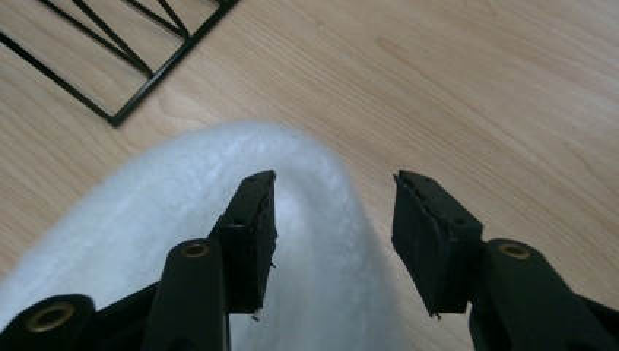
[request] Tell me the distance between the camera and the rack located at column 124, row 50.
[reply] ~181 millimetres
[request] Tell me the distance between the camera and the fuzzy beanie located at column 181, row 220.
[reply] ~157 millimetres
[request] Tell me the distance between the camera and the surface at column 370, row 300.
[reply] ~146 millimetres
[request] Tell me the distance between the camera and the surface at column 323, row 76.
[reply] ~178 millimetres
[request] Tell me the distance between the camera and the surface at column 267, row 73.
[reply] ~179 millimetres
